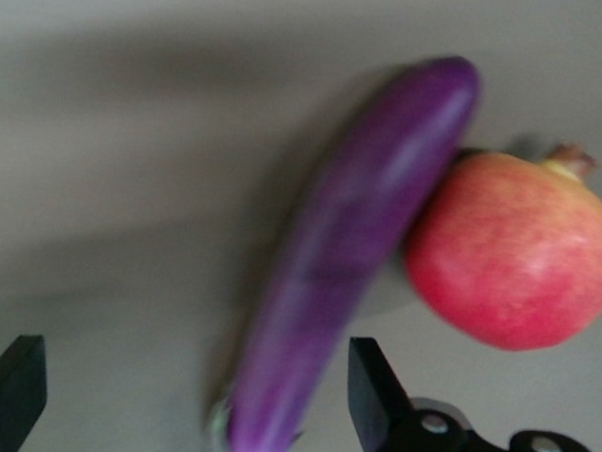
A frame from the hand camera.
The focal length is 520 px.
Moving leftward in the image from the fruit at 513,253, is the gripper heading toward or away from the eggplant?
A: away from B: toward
B

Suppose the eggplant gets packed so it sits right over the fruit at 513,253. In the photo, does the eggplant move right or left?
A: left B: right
B

